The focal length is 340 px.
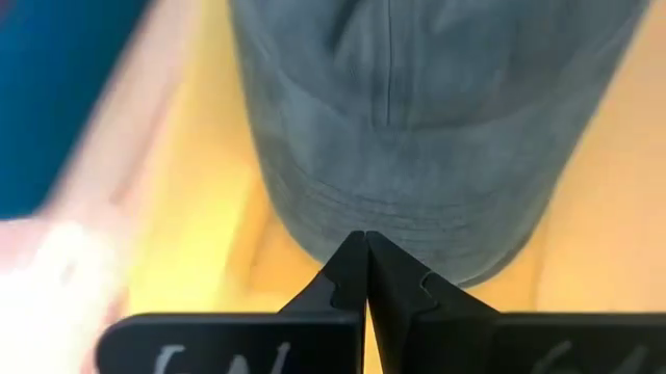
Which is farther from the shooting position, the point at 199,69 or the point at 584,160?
the point at 199,69

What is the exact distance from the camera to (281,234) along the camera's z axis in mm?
188

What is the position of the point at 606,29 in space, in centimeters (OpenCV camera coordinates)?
(14.3, -8.5, 17.6)

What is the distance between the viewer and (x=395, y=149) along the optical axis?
18.7 centimetres

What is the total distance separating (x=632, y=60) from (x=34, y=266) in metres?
0.358

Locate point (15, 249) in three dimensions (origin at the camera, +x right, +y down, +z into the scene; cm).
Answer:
(-19.6, 3.6, 20.4)

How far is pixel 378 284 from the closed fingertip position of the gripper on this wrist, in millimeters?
27

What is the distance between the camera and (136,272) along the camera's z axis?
0.194 metres

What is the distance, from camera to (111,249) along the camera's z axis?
197 millimetres

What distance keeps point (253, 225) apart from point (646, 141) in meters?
0.212

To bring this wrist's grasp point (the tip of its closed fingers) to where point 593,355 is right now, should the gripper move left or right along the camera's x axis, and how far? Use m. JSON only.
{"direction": "right", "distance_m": 0.018}

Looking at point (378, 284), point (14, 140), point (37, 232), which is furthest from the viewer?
point (37, 232)

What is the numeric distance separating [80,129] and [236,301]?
144mm

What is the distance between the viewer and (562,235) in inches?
6.80

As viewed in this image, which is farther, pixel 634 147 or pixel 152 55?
pixel 152 55

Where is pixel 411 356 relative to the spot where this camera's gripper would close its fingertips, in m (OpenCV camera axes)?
(0.004, 0.012, -0.048)

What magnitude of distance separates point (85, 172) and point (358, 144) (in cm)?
16.6

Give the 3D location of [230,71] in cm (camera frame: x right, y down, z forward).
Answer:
(-6.2, -7.1, 19.8)

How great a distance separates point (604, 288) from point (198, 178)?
224mm

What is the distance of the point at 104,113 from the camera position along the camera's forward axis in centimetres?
20.5

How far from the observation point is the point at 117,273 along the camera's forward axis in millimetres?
196

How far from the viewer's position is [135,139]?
0.201 m

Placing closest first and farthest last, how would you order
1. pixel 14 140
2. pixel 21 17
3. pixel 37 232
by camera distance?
pixel 21 17 → pixel 14 140 → pixel 37 232

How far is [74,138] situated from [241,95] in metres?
0.109

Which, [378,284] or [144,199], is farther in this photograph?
[144,199]

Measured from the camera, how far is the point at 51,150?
0.643 ft

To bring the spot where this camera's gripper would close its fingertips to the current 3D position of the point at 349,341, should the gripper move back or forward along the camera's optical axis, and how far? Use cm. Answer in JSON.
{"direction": "back", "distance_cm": 7.4}
